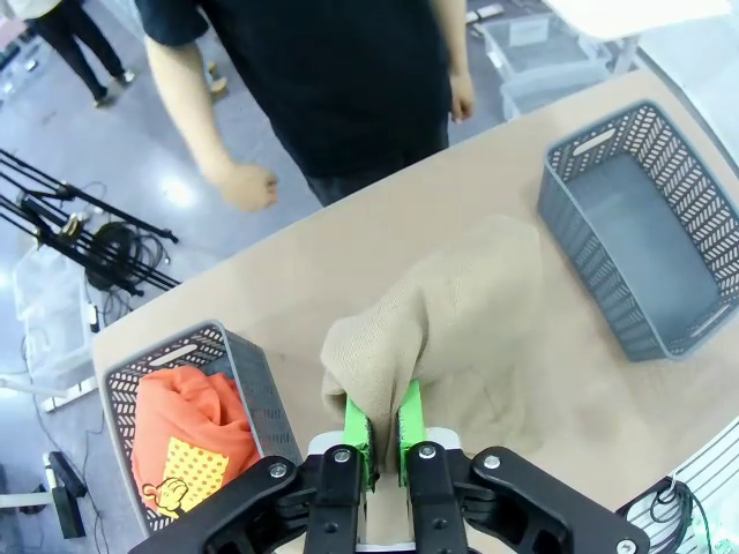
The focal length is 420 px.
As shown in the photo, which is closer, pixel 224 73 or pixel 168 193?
pixel 168 193

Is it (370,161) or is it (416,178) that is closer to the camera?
(416,178)

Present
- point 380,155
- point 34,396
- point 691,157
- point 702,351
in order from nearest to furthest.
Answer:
point 691,157, point 702,351, point 380,155, point 34,396

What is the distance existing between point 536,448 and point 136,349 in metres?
0.646

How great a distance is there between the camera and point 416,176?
62.4 cm

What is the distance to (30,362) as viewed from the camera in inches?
63.86

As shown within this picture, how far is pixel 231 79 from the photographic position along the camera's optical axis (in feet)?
6.484

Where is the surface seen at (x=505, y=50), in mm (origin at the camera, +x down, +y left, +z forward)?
(-1028, -623, 1642)

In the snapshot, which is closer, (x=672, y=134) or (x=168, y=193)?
(x=672, y=134)

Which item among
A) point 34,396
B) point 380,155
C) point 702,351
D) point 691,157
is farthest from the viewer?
point 34,396

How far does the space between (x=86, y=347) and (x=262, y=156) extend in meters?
1.181

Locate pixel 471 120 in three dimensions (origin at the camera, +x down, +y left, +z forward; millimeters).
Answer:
(-645, -428, 1616)

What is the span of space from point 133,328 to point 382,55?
60.0 centimetres

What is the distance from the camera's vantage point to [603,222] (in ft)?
1.775

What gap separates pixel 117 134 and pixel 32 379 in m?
1.461

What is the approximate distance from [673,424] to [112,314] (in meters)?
2.037

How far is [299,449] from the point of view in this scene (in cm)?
54.8

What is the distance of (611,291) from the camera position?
45.1cm

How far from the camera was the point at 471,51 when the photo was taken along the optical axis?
1724 mm

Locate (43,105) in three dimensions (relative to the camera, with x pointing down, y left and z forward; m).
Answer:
(-1.407, 2.660, 2.487)

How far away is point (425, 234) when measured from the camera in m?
0.596

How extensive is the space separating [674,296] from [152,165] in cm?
219.6

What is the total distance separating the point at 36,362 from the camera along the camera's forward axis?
1.635 meters
